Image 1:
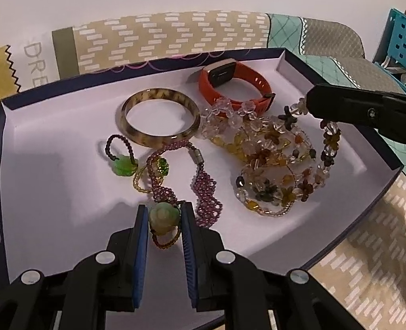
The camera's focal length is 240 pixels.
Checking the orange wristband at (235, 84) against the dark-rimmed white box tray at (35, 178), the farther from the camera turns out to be the orange wristband.
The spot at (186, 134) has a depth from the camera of 0.17 meters.
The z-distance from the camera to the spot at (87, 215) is 0.13 meters.
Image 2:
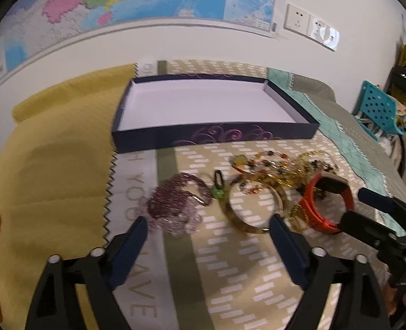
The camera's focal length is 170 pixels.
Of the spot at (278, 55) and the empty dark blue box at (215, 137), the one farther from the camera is the spot at (278, 55).
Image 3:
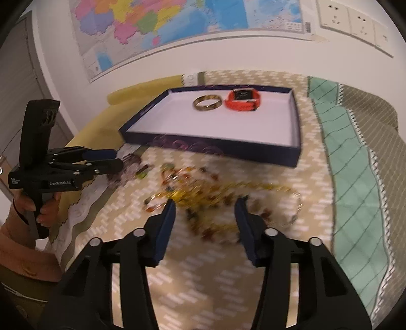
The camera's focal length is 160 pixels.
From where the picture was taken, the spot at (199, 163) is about 0.20 meters away.
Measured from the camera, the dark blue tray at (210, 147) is 0.20 meters away.
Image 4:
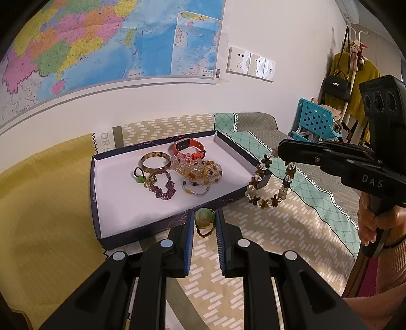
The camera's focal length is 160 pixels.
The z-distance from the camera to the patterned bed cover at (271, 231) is 0.21 meters.
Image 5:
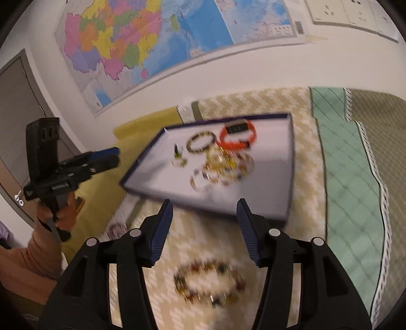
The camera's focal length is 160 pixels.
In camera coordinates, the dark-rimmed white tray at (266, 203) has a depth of 0.17 meters.
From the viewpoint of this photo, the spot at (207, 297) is 0.12 meters away.
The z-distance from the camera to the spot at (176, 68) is 0.34 meters.
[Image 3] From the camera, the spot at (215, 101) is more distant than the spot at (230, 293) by 0.22 meters.
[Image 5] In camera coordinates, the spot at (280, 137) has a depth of 0.24 meters.
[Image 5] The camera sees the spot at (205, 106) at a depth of 0.37 meters.
